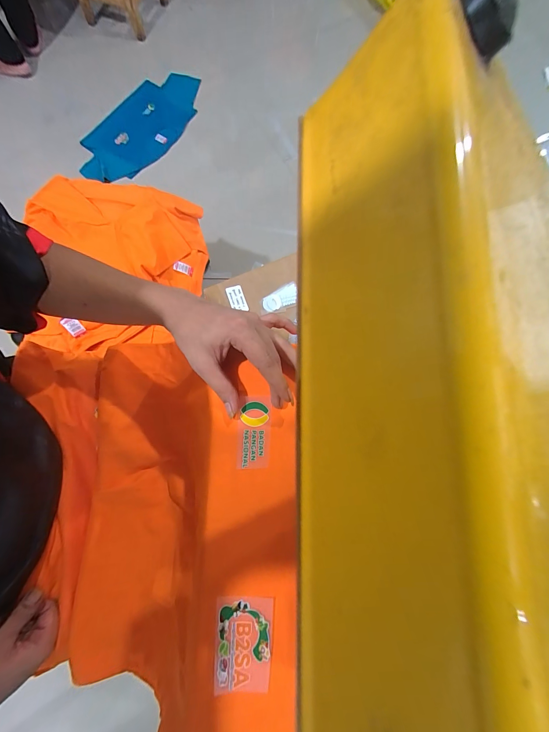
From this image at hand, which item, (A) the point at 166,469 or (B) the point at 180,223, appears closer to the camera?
(A) the point at 166,469

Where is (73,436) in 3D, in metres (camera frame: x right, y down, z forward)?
(-0.285, 0.100, 0.385)

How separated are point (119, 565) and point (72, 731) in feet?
3.374

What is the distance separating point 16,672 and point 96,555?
12.0 centimetres

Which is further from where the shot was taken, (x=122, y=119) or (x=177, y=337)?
(x=122, y=119)

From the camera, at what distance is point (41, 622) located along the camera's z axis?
1.084 feet

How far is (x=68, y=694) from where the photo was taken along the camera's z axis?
82.9cm

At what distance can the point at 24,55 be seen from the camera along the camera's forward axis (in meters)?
1.205

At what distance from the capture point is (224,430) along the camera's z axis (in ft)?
0.994

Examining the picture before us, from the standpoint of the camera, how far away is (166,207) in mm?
740

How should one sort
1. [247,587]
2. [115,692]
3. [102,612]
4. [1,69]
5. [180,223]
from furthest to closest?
[1,69], [115,692], [180,223], [102,612], [247,587]

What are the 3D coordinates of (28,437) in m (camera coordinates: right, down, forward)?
(-0.283, 0.082, 0.314)

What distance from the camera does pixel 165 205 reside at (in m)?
0.738

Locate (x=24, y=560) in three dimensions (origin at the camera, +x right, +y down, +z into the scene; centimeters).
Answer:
(-27.0, 20.8, 29.1)

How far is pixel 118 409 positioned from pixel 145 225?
21.08 inches

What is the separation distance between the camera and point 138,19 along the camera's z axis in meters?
1.289

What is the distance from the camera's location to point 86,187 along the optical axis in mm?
729

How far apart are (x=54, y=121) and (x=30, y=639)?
1.897 meters

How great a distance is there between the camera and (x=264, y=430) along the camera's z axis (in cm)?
30.3

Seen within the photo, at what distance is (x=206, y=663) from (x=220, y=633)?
0.094 ft

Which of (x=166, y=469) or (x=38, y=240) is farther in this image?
(x=166, y=469)

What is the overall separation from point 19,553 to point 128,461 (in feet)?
0.455

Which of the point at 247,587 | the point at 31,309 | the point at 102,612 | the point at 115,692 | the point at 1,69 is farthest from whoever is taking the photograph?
the point at 1,69
